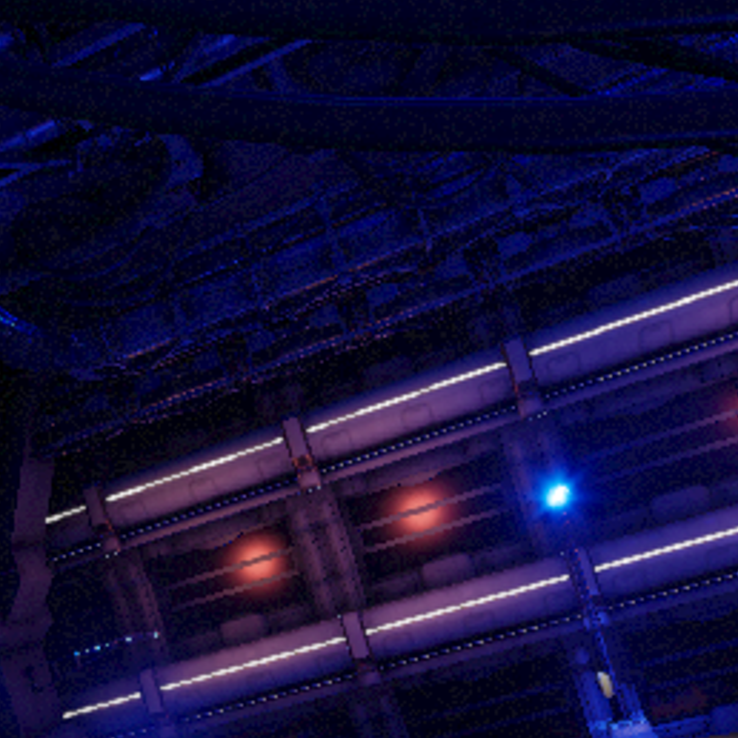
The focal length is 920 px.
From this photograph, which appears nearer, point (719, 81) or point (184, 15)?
point (184, 15)

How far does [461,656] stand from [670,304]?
833cm

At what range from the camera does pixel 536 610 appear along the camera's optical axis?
65.2ft

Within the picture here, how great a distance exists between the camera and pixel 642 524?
20.9 m

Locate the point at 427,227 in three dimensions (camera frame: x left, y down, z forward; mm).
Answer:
(-707, -1819, 13970)

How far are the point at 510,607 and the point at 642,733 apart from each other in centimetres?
360

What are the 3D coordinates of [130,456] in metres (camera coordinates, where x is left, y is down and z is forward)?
(5.94, 2.17, 22.27)

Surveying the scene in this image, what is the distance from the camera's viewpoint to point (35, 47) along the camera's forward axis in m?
5.79

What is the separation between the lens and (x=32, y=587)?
18.7 meters

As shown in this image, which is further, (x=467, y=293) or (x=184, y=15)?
(x=467, y=293)

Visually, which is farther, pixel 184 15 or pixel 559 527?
pixel 559 527

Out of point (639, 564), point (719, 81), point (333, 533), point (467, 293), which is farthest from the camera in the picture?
point (333, 533)

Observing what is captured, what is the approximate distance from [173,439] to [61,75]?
66.0ft

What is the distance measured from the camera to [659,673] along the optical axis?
2057 cm

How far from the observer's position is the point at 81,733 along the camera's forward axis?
19419 millimetres

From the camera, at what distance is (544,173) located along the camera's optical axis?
14134 millimetres

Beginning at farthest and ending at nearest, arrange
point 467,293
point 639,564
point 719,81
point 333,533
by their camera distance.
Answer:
point 333,533
point 639,564
point 467,293
point 719,81

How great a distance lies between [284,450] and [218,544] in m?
3.10

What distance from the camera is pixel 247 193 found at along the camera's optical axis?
17181 mm

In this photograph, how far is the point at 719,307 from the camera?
20.4 meters

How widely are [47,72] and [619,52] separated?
197 cm

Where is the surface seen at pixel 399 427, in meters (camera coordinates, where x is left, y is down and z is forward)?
(-0.58, 1.42, 20.77)

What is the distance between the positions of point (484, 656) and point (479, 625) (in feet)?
4.42
